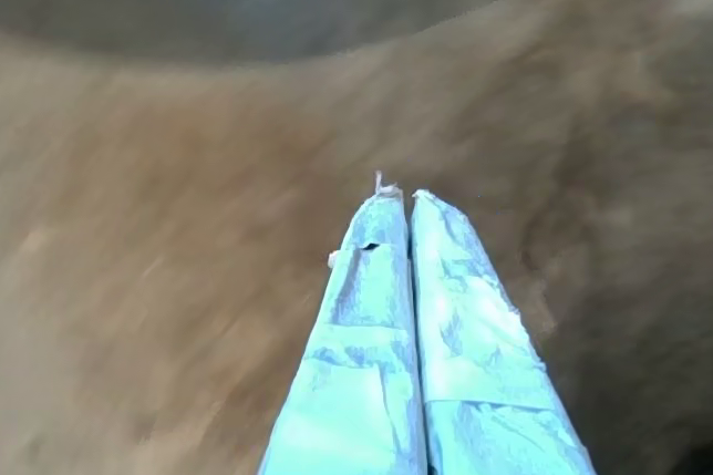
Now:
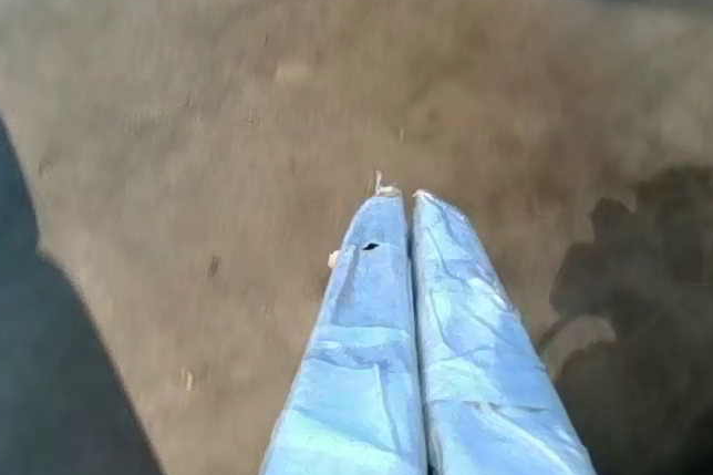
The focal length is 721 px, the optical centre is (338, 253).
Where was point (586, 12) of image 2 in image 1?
[282, 80]
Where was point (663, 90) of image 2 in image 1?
[382, 124]
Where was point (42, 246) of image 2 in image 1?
out of view
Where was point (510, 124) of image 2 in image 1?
[253, 212]
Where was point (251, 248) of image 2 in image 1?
[61, 420]
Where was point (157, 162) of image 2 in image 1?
out of view
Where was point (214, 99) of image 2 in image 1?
out of view
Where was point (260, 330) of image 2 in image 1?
out of view
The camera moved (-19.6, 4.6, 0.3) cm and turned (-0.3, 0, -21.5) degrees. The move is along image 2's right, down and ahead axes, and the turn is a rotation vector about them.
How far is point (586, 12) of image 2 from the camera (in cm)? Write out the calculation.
In image 1: (282, 80)
Lens distortion: small
Corrected for the turn = (282, 80) rotated by (0.3, 0, 21.5) degrees = (350, 68)
Shift in x = 350 - 586 = -236 px
Pixels from centre = 350 - 338 = 12 px
Depth = (focal length × move right - pixels from centre × move ahead) / shift = (721 × (-19.6) - 12 × 0.3) / (-236) = (-14131.6 - 3.6) / (-236) = -14135.2 / (-236) = 59.9 cm
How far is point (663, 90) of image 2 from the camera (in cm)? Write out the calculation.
In image 1: (382, 124)
Lens distortion: small
Corrected for the turn = (382, 124) rotated by (0.3, 0, 21.5) degrees = (427, 145)
Shift in x = 427 - 663 = -236 px
Pixels from centre = 427 - 338 = 89 px
Depth = (focal length × move right - pixels from centre × move ahead) / shift = (721 × (-19.6) - 89 × 0.3) / (-236) = (-14131.6 - 26.7) / (-236) = -14158.3 / (-236) = 60.0 cm
